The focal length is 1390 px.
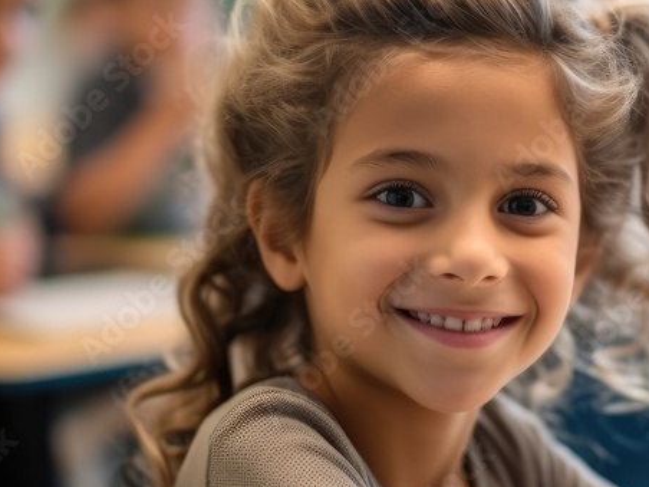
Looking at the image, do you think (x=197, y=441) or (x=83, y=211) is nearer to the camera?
(x=197, y=441)

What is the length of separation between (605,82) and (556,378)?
35 cm

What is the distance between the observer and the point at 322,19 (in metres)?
1.04

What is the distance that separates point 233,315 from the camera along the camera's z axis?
45.8 inches

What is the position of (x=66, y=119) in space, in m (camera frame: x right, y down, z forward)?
(-0.71, -0.34, 3.99)

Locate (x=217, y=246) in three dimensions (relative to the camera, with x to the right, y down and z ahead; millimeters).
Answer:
(-87, 2, 1161)

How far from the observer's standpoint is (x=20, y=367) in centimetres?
213

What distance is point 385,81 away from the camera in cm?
99

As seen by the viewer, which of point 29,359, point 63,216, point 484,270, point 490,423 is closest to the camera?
point 484,270

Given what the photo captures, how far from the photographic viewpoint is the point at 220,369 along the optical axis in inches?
45.3

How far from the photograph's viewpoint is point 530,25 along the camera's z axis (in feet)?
3.34

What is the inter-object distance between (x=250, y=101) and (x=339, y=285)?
0.63 ft

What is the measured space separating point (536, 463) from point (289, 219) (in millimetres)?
308

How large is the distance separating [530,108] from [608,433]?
2.01 ft

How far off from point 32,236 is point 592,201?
1.92 metres

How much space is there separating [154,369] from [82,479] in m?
1.00

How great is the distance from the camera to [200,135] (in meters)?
1.24

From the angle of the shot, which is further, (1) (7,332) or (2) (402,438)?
(1) (7,332)

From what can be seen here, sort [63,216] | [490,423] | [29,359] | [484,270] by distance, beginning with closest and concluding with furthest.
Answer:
[484,270]
[490,423]
[29,359]
[63,216]

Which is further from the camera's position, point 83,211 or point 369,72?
point 83,211

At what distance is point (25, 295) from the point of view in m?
2.54

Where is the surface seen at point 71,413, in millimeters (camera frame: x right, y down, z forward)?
(-489, 330, 2767)

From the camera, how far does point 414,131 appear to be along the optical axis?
3.16ft
